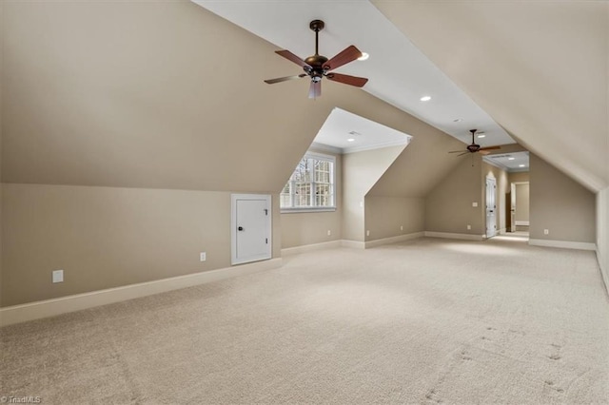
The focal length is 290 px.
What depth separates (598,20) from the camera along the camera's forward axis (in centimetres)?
103

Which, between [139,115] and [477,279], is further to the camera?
[477,279]

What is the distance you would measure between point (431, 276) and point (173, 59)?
453 centimetres

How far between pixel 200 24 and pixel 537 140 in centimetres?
479

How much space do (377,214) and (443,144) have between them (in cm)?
247

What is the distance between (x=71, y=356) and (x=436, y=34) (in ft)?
11.8

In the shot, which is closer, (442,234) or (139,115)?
(139,115)

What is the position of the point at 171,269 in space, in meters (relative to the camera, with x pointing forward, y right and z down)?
(4.00, -1.86, 0.94)

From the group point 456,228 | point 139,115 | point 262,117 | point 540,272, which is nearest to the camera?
point 139,115

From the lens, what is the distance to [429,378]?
6.27ft

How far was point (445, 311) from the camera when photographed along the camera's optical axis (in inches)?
122

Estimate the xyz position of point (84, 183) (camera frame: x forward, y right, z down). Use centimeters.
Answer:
(328, -252, -22)

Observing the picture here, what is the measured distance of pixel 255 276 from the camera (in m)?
4.67

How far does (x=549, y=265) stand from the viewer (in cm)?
525

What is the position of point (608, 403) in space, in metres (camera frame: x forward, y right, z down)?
(1.67, 1.77, 1.17)

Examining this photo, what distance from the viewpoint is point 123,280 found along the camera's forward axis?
3.58m

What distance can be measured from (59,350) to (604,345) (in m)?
4.43

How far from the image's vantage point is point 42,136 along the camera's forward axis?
274 cm

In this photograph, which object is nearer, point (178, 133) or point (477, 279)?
point (178, 133)

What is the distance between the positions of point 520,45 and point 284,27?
6.46 ft

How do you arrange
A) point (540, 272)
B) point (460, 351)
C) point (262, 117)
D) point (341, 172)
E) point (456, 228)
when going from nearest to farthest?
point (460, 351) < point (262, 117) < point (540, 272) < point (341, 172) < point (456, 228)

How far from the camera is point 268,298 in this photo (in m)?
3.53

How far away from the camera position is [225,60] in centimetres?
294
